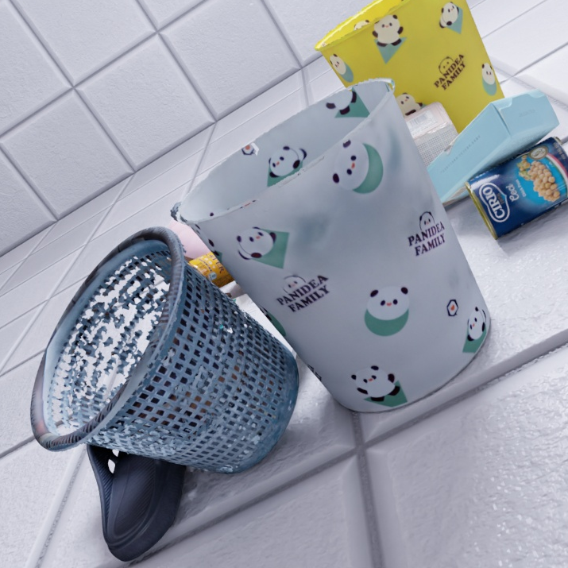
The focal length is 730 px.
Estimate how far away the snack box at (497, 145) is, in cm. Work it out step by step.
Endpoints: (432, 182), (547, 97)
Physical span ≈ 16.9 cm
Apparent span = sqrt((547 - 432)^2 + (182 - 97)^2) = 143 px
Depth = focal length * physical span / apparent span = 730 * 16.9 / 143 = 86.3 cm
